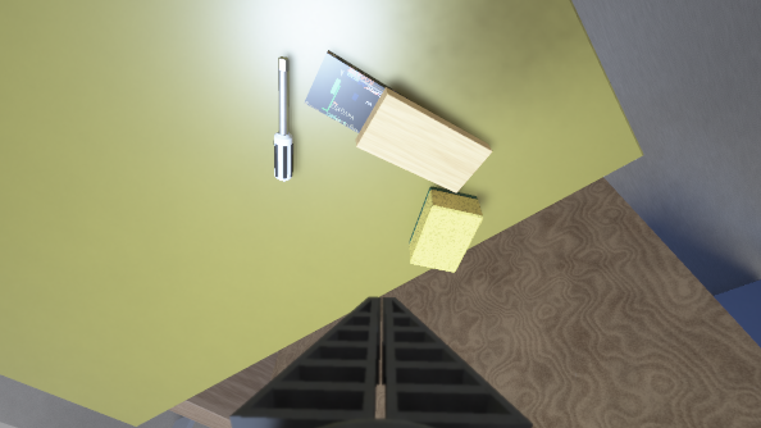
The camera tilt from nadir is 36 deg.
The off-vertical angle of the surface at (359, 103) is 90 deg.
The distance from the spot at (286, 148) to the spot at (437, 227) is 178 mm.
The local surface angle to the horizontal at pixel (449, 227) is 0 deg.
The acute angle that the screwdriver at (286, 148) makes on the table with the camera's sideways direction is 80 deg.
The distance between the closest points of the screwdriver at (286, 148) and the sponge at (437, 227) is 150 mm.
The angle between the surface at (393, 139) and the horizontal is 9 deg.
